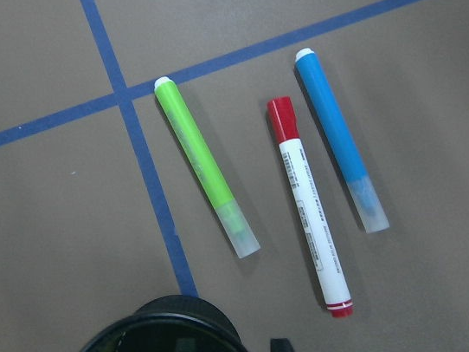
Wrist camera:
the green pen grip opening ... 1.5 centimetres
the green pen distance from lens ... 25.5 centimetres
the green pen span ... 13.3 centimetres
